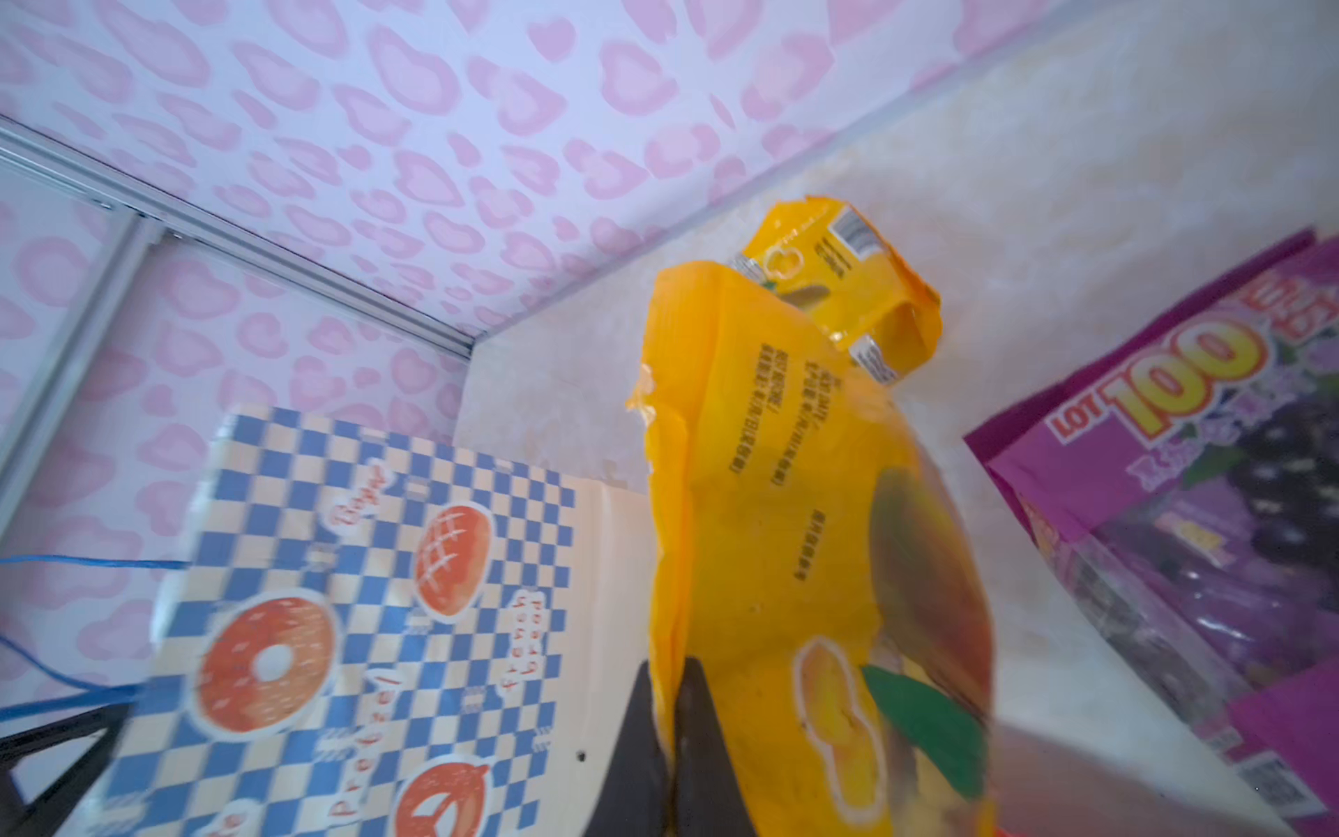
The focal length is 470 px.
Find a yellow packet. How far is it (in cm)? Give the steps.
Location: (820, 257)
Opposite edges: (766, 217), (934, 348)
Size in pixels = √((934 - 766)² + (348 - 217)²) = 213 px
True size ≈ 13.1 cm
Distance = focal length × true size / size in pixels = 470 × 13.1 / 213 = 28.9 cm
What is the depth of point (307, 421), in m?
0.21
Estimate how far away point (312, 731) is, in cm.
19.1
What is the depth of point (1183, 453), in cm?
15.6
